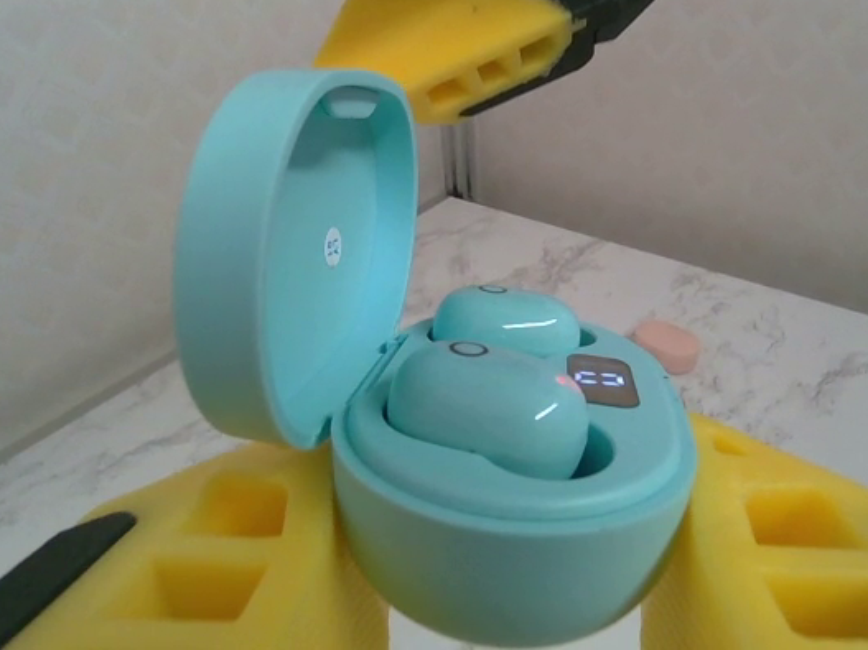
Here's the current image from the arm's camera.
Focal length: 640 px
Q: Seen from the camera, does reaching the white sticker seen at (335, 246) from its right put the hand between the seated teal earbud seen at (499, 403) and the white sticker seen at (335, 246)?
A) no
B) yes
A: B
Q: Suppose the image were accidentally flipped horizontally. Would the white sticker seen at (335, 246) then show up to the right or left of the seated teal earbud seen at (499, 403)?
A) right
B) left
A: A
